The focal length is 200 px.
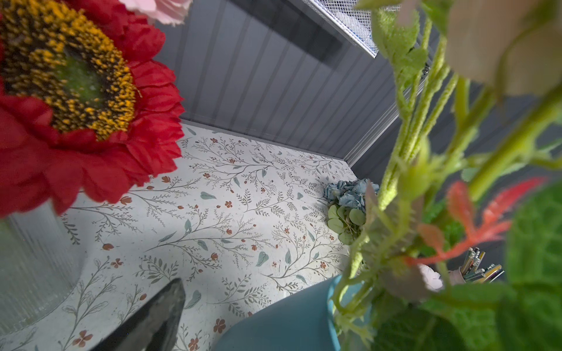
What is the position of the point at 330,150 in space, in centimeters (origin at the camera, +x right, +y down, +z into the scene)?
(21.8, -10.5, 87.2)

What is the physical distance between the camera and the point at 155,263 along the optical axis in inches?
11.17

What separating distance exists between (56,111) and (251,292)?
12.84 inches

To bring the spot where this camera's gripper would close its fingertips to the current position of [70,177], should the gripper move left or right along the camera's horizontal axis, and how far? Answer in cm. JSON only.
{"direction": "left", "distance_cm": 7.5}

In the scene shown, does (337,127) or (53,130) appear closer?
(53,130)

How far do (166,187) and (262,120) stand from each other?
0.367 metres

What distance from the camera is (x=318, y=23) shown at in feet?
1.616

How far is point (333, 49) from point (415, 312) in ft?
2.042

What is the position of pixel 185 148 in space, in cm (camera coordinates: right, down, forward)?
(-22.2, -6.0, 45.7)

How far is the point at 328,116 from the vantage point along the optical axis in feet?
2.383

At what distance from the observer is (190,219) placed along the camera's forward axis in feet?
1.157

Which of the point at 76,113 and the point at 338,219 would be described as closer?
the point at 76,113

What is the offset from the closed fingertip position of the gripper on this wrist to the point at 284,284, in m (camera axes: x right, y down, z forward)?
(0.006, 0.137, 0.270)

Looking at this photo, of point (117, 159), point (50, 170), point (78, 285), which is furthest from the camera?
point (78, 285)

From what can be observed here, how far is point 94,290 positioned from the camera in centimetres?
23.5

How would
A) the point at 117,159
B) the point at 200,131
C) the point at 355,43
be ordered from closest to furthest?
the point at 117,159
the point at 355,43
the point at 200,131

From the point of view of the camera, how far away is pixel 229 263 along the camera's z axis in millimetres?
338

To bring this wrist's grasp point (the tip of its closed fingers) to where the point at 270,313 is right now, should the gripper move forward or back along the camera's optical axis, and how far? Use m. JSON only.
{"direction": "forward", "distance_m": 0.091}

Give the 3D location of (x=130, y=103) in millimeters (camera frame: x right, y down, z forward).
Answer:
(-78, -34, 101)

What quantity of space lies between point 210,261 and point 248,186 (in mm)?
193

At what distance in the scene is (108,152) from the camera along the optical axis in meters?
0.088

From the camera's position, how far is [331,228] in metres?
0.534

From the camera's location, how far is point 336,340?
0.117 meters

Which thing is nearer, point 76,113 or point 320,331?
point 76,113

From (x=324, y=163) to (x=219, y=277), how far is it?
570 millimetres

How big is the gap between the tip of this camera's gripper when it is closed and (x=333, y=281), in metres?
0.069

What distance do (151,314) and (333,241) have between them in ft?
1.589
